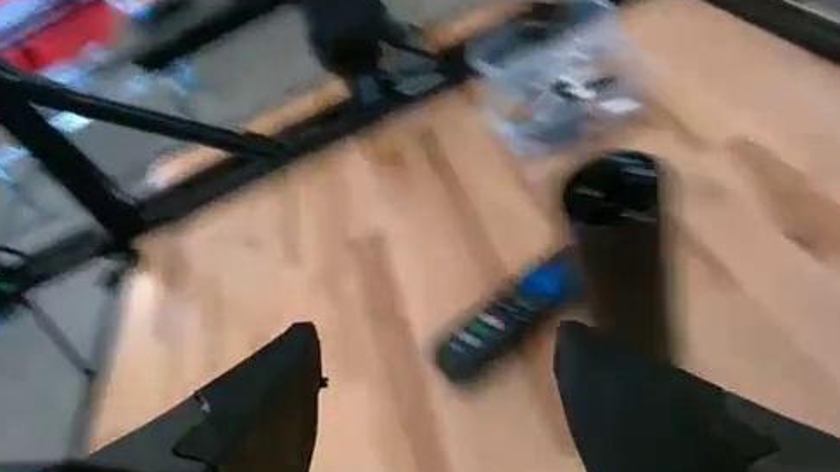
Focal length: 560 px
end effector lateral offset to the tube at (621,242) - Right 2 in
the tube at (621,242) distance from lens - 7 in
